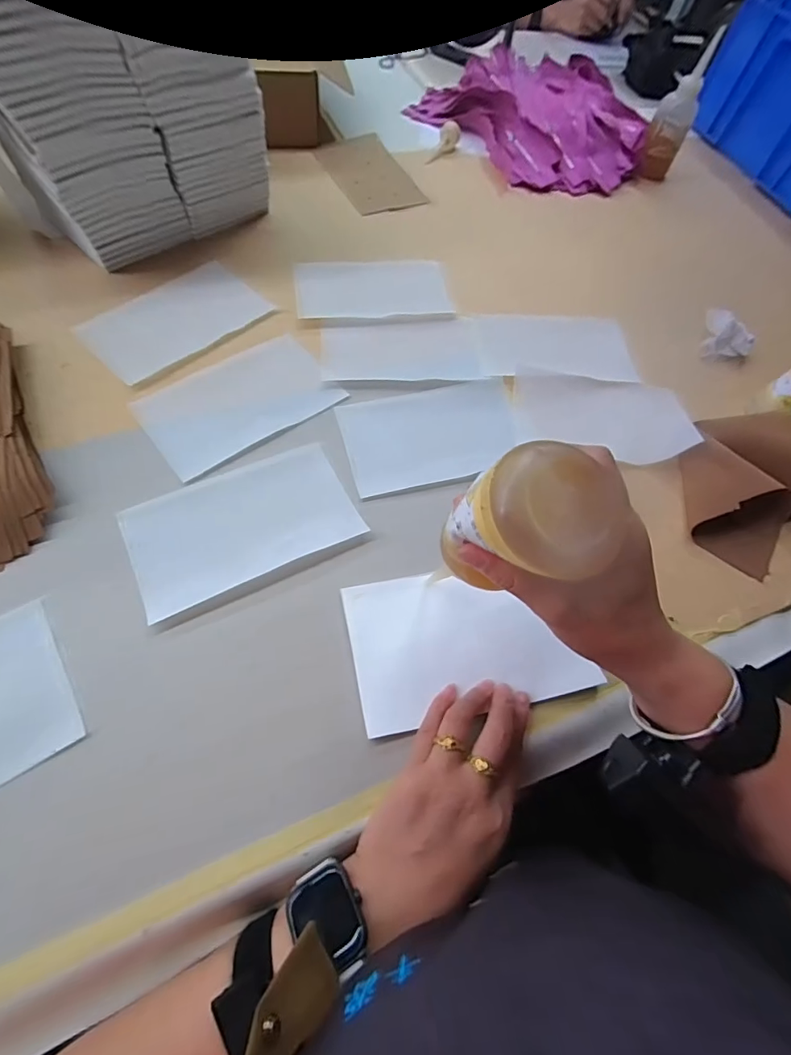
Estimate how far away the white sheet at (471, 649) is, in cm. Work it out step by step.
Opposite edges: (362, 718), (601, 671)
Physical size ≈ 18.7 cm
Size in pixels = sqrt((601 - 362)^2 + (718 - 671)^2) = 244 px
Focal length ≈ 450 px
Depth = focal length * physical size / size in pixels = 450 * 18.7 / 244 = 34.5 cm
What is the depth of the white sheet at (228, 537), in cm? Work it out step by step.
Opposite edges: (134, 573), (343, 485)
Physical size ≈ 19.2 cm
Size in pixels = sqrt((343 - 134)^2 + (573 - 485)^2) = 227 px
Depth = focal length * physical size / size in pixels = 450 * 19.2 / 227 = 38.1 cm
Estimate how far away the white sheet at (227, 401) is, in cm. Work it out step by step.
Opposite edges: (155, 446), (316, 361)
Physical size ≈ 17.7 cm
Size in pixels = sqrt((316 - 155)^2 + (446 - 361)^2) = 182 px
Depth = focal length * physical size / size in pixels = 450 * 17.7 / 182 = 43.8 cm
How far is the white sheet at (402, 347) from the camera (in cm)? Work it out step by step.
Opposite edges: (320, 351), (477, 350)
Physical size ≈ 17.0 cm
Size in pixels = sqrt((477 - 320)^2 + (351 - 350)^2) = 157 px
Depth = focal length * physical size / size in pixels = 450 * 17.0 / 157 = 48.7 cm
